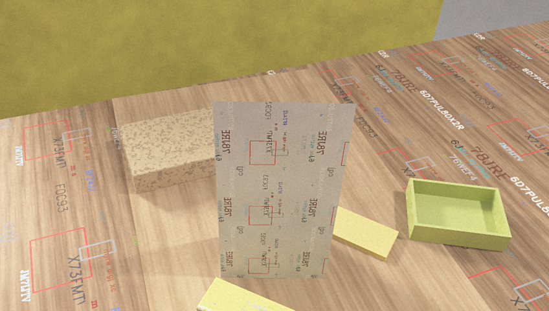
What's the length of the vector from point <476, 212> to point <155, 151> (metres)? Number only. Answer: 0.299
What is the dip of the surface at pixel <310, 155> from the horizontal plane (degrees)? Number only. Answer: 90
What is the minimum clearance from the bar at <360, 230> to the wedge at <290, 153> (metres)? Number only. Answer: 0.004
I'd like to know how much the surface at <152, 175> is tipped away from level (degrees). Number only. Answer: 89
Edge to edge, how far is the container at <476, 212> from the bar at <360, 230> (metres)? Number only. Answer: 0.010
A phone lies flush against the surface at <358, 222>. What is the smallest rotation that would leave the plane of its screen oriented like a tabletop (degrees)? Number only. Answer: 0
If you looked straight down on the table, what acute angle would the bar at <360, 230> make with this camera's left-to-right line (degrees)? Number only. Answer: 29
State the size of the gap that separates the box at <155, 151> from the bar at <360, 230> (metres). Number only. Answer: 0.084
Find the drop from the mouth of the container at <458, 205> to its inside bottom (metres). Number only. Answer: 0.016
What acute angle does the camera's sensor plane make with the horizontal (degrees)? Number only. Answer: 48
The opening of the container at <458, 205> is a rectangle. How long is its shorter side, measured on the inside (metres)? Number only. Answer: 0.052
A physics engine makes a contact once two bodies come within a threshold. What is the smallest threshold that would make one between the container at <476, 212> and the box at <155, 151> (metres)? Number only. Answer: 0.144
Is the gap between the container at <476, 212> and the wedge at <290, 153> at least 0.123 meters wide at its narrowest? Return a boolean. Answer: false
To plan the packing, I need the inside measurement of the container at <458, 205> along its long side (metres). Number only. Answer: 0.074
